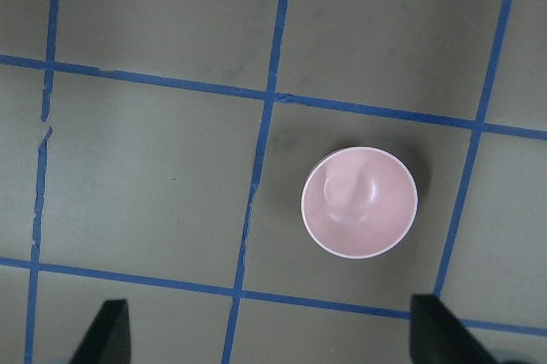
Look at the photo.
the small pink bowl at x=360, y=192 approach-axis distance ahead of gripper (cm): 36.7
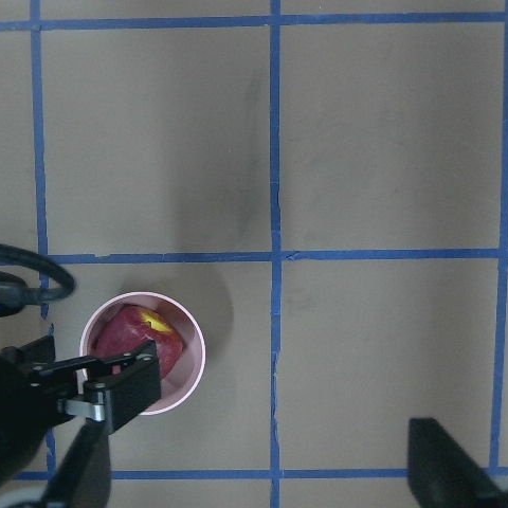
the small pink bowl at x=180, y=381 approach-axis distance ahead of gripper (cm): 35.0
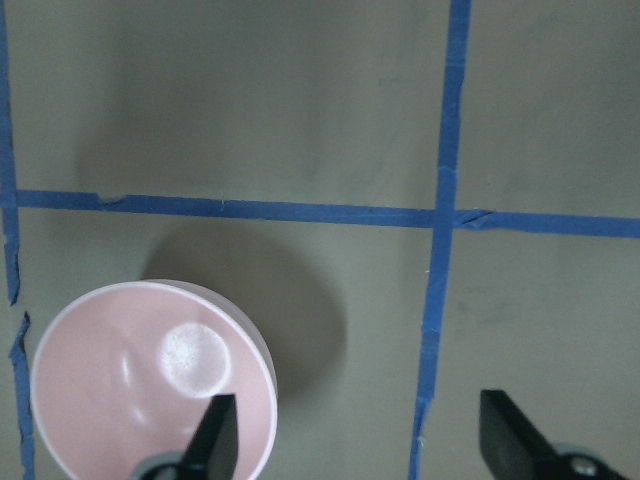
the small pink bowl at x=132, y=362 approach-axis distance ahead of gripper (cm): 10.7
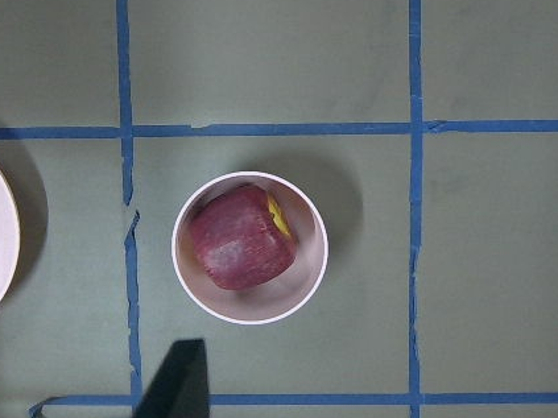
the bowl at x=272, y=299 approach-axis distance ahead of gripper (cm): 34.6
